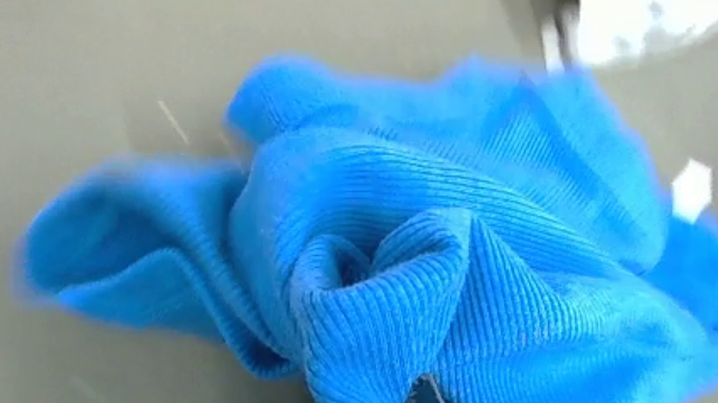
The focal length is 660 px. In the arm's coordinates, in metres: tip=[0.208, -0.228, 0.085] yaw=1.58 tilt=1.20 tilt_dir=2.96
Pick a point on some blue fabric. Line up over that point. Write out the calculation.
Blue fabric: at (467, 230)
Where the gripper would land: (381, 375)
Offset right in the image: about 0.003 m
Offset up in the image: about 0.025 m
Image right, in the arm's axes = (cos(yaw), sin(yaw)) = (cos(1.58), sin(1.58)) = (-0.009, 1.000)
Image up, in the arm's axes = (-sin(yaw), cos(yaw)) = (-1.000, -0.009)
Move = offset right * image right + offset up * image up = 0.003 * (-0.009, 1.000) + 0.025 * (-1.000, -0.009) = (-0.025, 0.003) m
New position = tip + move = (0.208, -0.228) + (-0.025, 0.003) = (0.183, -0.225) m
Length of the move = sqrt((-0.025)^2 + 0.003^2) = 0.025 m
Lined up already (within 0.02 m)? 0.025 >= 0.02, so no
